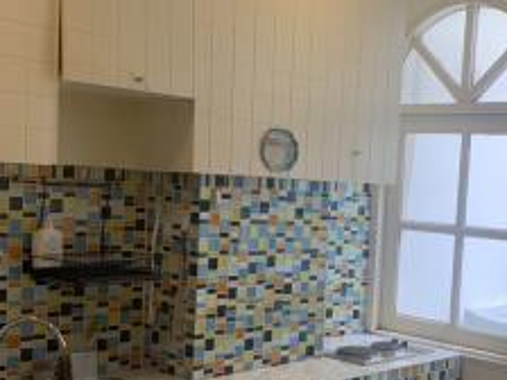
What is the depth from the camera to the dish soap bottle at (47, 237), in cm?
290.0
